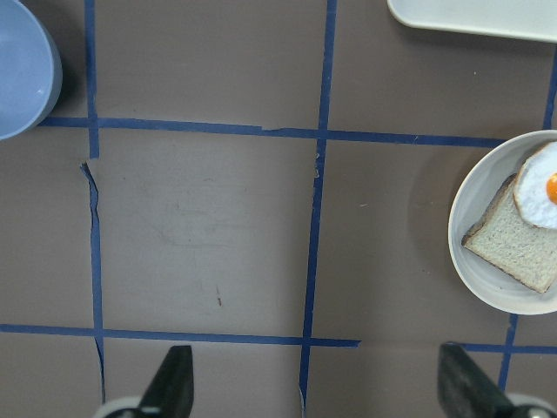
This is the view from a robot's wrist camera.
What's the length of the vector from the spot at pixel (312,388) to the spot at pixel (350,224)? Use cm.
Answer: 20.6 cm
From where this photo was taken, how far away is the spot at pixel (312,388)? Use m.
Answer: 0.484 m
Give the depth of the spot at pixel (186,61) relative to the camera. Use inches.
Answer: 16.2 in
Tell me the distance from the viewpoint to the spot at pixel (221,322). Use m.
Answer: 0.466 m
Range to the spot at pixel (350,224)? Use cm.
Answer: 44.8 cm
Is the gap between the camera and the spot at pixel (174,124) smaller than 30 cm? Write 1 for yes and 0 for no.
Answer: 0
